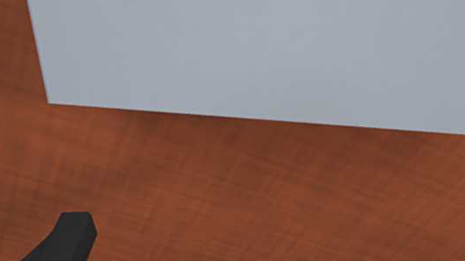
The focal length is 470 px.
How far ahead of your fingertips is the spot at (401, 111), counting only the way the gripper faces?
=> 0.011 m
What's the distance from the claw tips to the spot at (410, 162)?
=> 0.090 m
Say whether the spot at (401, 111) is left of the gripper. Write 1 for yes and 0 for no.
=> 0
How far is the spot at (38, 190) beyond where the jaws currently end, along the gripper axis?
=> 0.060 m
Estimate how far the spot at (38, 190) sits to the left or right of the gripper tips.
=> 0.101 m left
